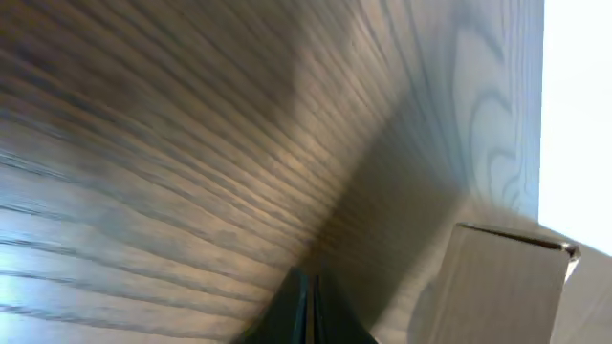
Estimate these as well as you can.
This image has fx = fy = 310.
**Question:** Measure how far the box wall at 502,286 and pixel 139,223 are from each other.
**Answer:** 13.6 centimetres

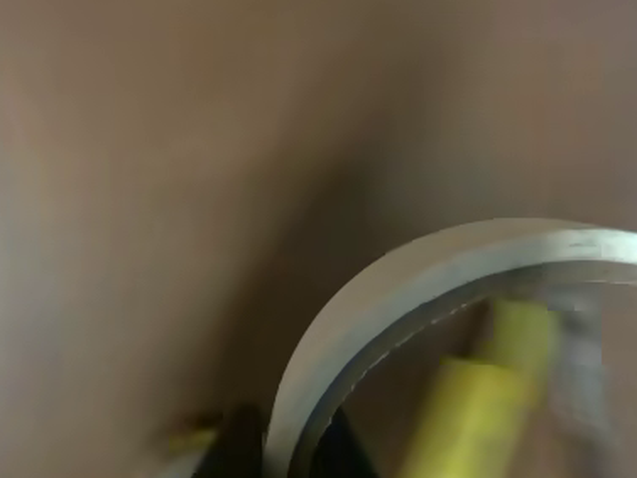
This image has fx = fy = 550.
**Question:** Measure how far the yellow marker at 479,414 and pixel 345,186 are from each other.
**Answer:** 11.5 centimetres

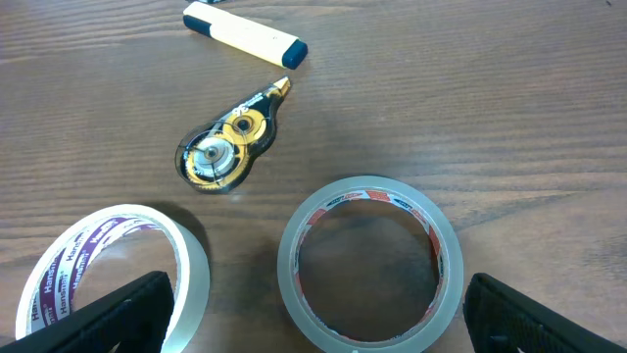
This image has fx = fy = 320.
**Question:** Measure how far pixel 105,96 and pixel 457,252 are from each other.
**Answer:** 28.0 centimetres

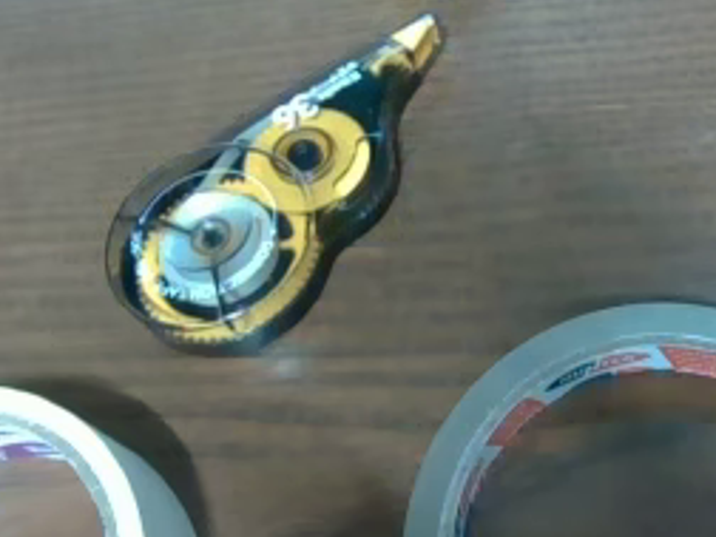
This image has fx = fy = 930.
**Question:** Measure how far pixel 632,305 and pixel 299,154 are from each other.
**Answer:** 8.4 centimetres

